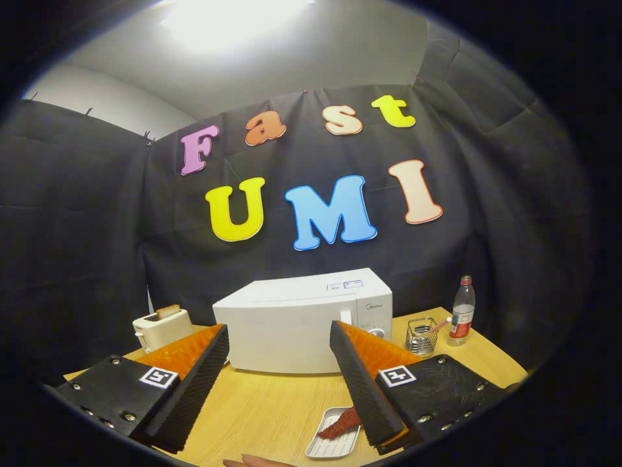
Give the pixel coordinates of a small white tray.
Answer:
(332, 444)

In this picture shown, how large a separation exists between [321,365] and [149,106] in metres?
3.05

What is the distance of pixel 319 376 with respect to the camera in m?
0.39

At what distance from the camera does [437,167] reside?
76.5 cm

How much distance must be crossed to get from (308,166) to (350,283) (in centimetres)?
63.4

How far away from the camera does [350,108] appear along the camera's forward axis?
932mm

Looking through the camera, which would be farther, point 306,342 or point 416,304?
point 416,304

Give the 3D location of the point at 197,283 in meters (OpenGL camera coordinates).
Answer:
(-0.530, -0.268, -0.872)

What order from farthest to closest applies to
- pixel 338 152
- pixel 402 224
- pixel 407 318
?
pixel 338 152
pixel 402 224
pixel 407 318

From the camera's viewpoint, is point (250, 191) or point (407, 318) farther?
point (250, 191)

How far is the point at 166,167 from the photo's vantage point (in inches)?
39.17

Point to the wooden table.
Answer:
(262,408)

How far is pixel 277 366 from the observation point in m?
0.40

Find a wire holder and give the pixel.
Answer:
(422, 336)

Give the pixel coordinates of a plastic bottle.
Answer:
[462, 318]

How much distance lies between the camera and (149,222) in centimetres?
91.1

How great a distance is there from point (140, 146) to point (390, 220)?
1546 millimetres

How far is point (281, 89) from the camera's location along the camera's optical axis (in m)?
1.97

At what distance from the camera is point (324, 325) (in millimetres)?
385

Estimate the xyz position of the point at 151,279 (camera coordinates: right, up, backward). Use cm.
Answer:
(-82.6, -27.2, -86.3)

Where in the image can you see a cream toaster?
[160, 327]

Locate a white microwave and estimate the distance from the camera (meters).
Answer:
(308, 321), 0.388 meters

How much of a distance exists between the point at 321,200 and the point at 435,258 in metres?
0.54
